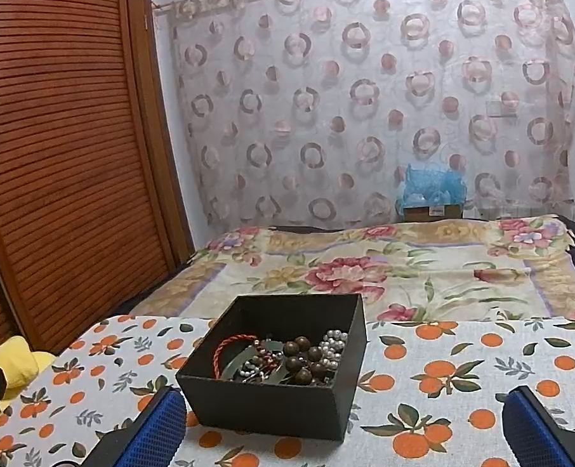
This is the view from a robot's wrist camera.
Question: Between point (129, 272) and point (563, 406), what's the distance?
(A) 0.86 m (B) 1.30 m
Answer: B

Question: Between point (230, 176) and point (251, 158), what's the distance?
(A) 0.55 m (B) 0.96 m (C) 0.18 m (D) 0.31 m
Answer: C

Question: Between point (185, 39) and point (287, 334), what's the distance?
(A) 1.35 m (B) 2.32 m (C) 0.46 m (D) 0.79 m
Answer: B

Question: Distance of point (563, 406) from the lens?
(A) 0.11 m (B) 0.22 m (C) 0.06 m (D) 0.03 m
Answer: B

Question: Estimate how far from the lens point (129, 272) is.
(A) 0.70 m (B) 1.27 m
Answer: B

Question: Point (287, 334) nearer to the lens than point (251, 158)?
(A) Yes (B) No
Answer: A

